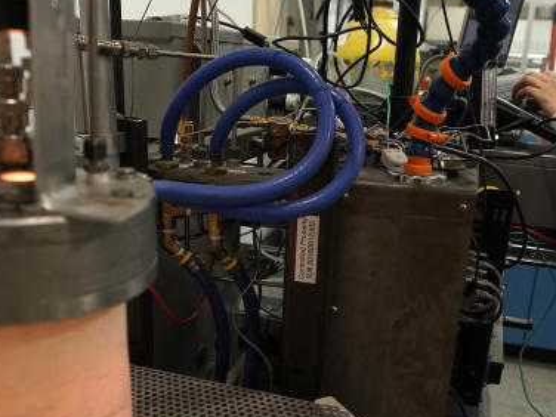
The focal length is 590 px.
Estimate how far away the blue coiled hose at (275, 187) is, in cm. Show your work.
Edge pixels: (160, 135), (364, 135)
True size: about 22.7 cm
Apparent size = 364 - 160 = 204 px
Distance from the camera = focal length * true size / apparent size = 590 * 22.7 / 204 = 65.7 cm
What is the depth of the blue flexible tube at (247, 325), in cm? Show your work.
Edge pixels: (244, 266), (254, 388)
True size: about 19.2 cm
Apparent size = sqrt((254 - 244)^2 + (388 - 266)^2) = 122 px
Distance from the camera = focal length * true size / apparent size = 590 * 19.2 / 122 = 92.9 cm
